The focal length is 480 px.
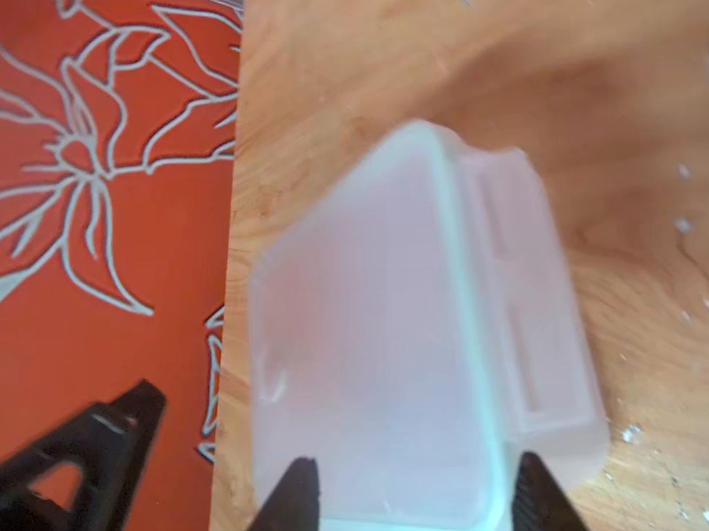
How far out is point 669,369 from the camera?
165 mm

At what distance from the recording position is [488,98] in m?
0.24

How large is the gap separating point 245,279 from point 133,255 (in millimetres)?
145

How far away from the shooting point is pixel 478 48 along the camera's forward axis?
0.25 m

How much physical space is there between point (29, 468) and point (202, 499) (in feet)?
1.63

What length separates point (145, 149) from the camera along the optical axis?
597 mm

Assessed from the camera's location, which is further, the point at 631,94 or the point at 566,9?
the point at 566,9

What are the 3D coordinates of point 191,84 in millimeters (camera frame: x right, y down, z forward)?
(-203, -217, 624)

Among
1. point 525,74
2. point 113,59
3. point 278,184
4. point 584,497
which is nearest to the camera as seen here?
point 584,497

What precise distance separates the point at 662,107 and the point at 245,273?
447mm

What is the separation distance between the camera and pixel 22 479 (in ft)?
0.54

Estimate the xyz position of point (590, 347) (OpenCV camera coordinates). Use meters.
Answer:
(0.098, 0.031, 0.192)

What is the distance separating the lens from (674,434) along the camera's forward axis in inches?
6.45

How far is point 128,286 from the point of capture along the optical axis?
1.926 ft

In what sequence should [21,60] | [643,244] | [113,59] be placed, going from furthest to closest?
[113,59], [21,60], [643,244]

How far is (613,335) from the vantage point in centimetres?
18.4

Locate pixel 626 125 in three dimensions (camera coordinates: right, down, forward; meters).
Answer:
(0.111, -0.053, 0.178)

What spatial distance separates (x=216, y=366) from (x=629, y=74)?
22.13 inches

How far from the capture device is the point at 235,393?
54.0 centimetres

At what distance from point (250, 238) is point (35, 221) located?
0.22 metres

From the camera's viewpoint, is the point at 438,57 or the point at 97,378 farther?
the point at 97,378

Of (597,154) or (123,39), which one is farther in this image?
(123,39)

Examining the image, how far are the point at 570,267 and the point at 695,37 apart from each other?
96mm
